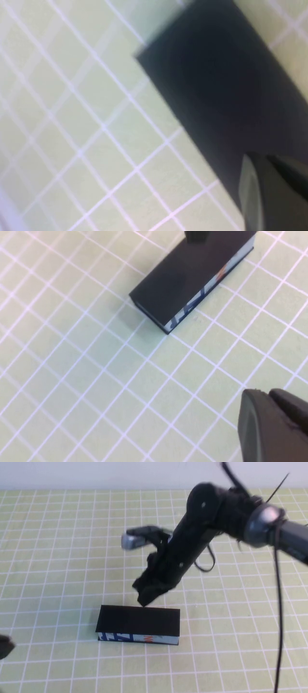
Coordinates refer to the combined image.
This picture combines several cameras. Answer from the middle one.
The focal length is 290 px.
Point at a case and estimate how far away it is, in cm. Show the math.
Pixel: (192, 274)
Edges: (174, 247), (215, 287)
Span in pixels = √((215 - 174)² + (287 - 247)²) = 57 px
Real span ≈ 7.2 cm
Depth = focal length × real span / span in pixels = 290 × 7.2 / 57 = 36.6 cm
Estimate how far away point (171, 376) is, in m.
0.377
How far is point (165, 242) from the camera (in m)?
0.424
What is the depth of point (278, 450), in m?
0.071
